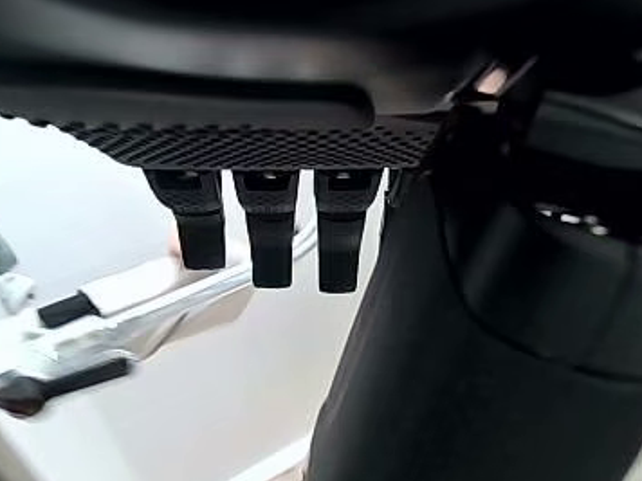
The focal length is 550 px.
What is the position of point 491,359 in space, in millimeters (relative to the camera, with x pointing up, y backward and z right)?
(-12, -56, 17)

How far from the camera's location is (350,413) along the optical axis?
69mm

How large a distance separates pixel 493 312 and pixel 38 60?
5.3cm

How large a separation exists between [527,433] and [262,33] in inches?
1.98

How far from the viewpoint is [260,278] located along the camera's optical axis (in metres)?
0.182

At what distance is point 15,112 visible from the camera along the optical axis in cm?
6.6

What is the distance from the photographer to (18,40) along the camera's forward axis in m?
0.054

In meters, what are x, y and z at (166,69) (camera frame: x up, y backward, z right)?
(0.018, -0.058, -0.016)

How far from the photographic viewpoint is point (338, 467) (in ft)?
0.233

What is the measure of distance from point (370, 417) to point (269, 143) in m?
0.039

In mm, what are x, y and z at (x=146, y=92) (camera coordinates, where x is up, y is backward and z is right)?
(16, -60, -19)

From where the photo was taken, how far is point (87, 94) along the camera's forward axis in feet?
0.200

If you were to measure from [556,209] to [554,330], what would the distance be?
0.040ft

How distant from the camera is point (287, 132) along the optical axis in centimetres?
7.1

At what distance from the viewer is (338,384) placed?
7.7 cm

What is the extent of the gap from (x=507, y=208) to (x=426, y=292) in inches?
0.49

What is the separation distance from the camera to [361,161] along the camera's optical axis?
0.086m

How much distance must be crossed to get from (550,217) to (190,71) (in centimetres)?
3.9
